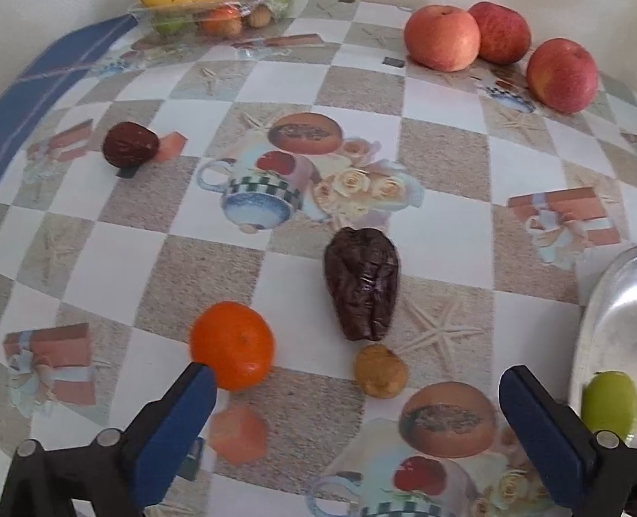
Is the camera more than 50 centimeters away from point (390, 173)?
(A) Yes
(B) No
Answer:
B
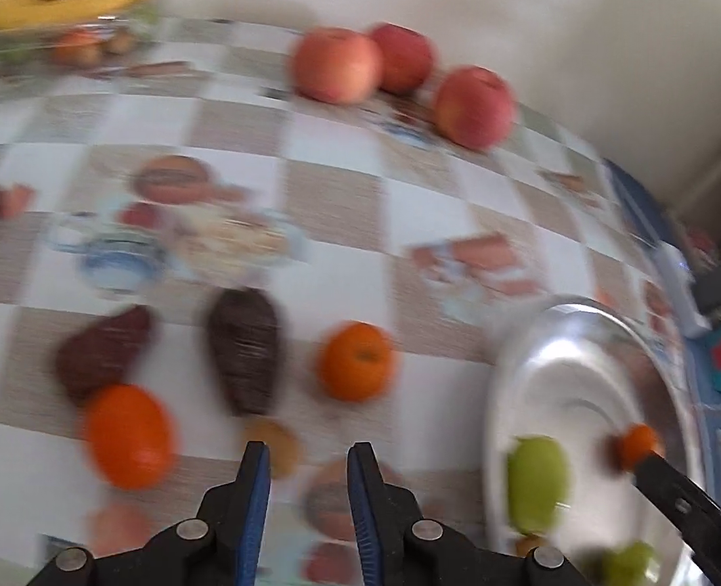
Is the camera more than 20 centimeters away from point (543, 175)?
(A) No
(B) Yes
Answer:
B
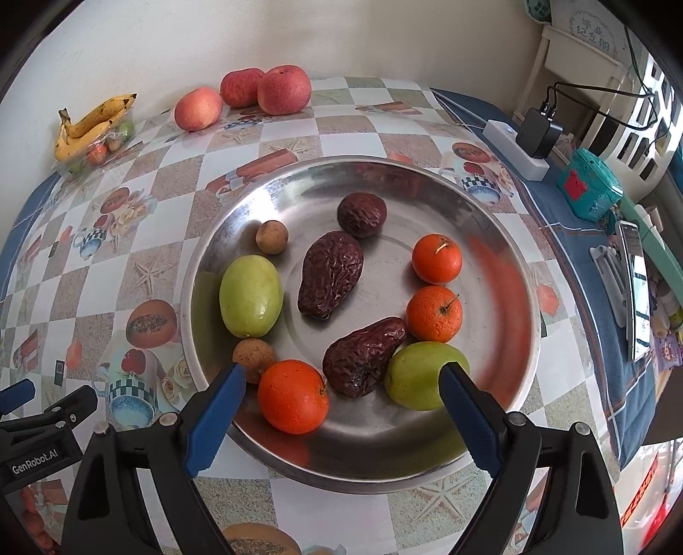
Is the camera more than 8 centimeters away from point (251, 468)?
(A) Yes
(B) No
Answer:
A
